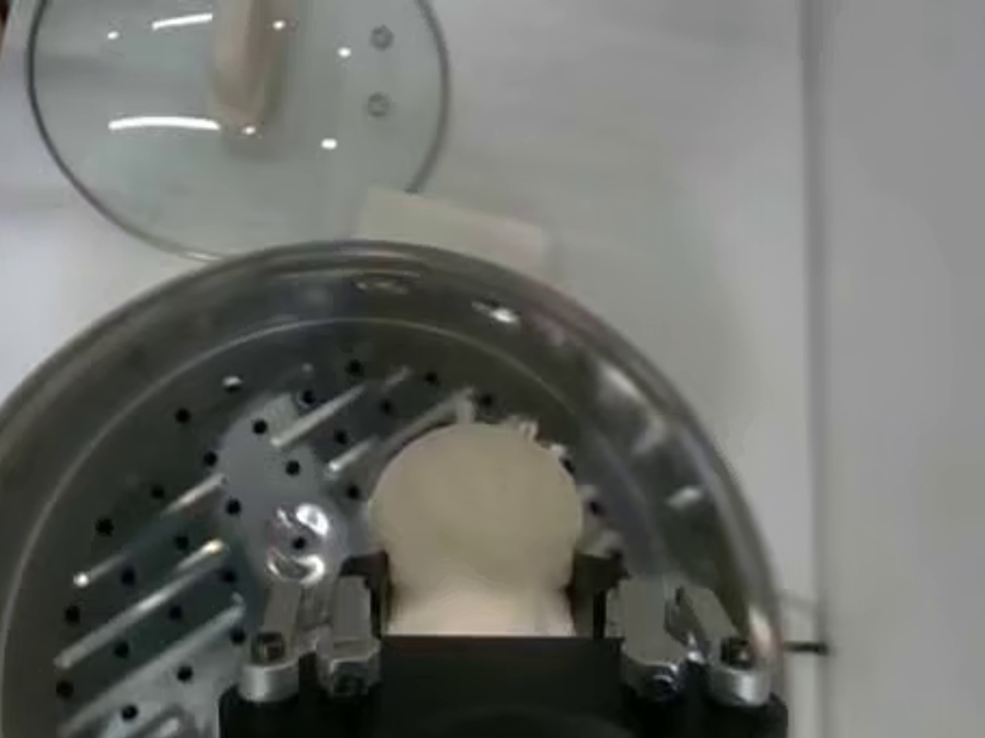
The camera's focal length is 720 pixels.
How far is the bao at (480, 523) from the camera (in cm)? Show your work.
Actual size ≈ 6.9 cm
Endpoints: (371, 523), (583, 523)
Size in the image = 583 - 371 = 212 px
Depth = focal length * actual size / size in the image = 720 * 6.9 / 212 = 23.4 cm
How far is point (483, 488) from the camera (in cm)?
23.3
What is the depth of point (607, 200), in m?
0.53
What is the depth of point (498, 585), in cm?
22.3
